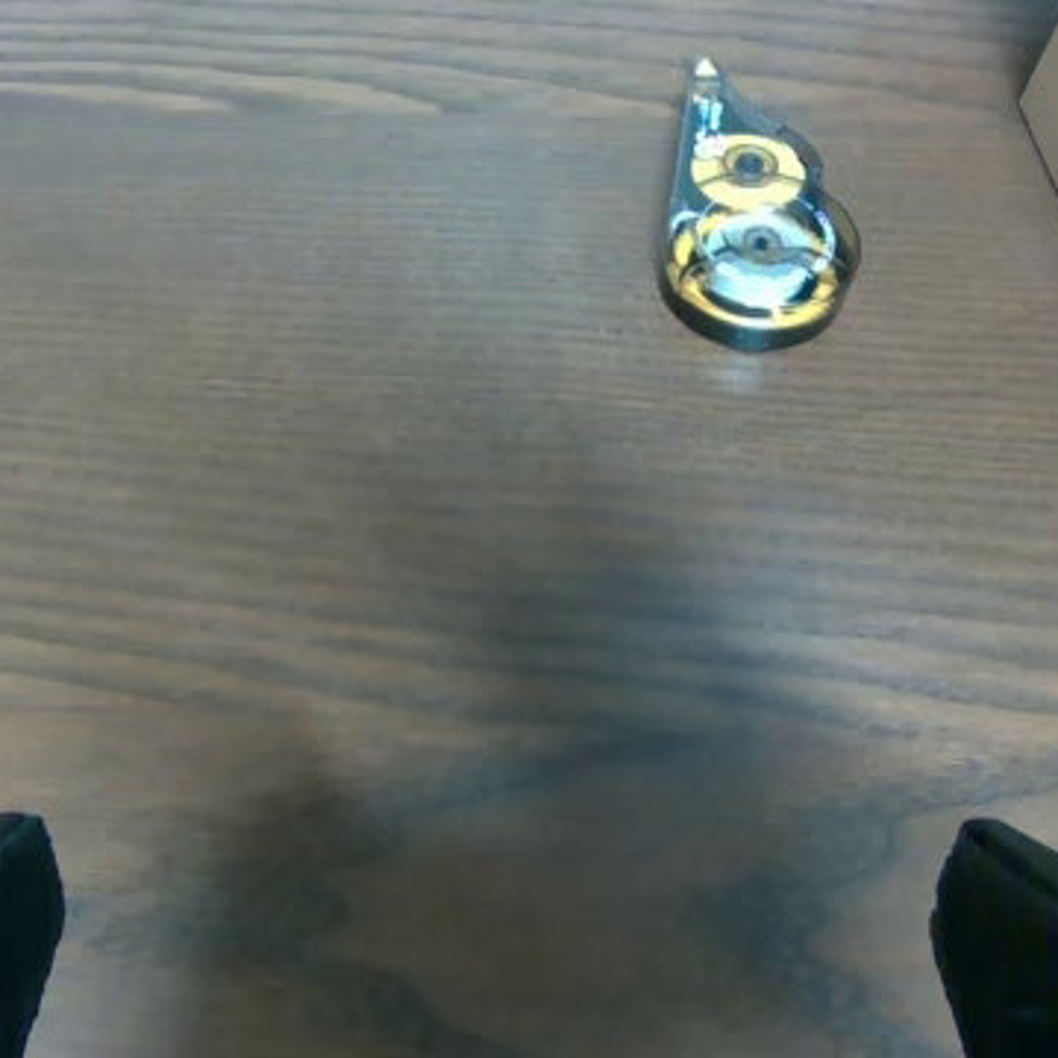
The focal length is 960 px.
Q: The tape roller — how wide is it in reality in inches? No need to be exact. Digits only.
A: 2
